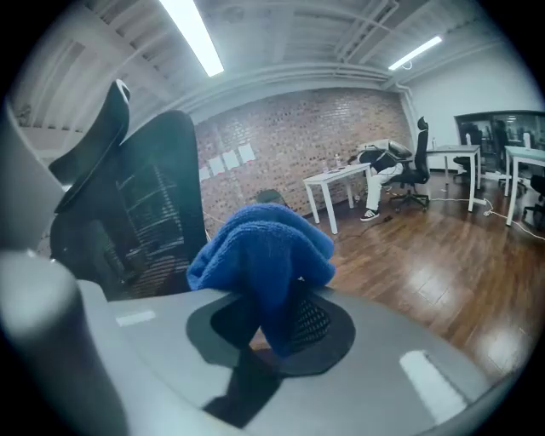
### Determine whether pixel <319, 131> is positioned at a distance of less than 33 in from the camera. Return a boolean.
false

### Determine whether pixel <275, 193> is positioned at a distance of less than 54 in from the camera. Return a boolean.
false

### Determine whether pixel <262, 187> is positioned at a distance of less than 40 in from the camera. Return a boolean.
false

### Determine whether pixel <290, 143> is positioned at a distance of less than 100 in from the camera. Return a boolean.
true

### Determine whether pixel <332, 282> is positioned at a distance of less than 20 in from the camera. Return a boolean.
false

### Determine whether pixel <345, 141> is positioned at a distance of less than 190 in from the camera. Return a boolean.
true

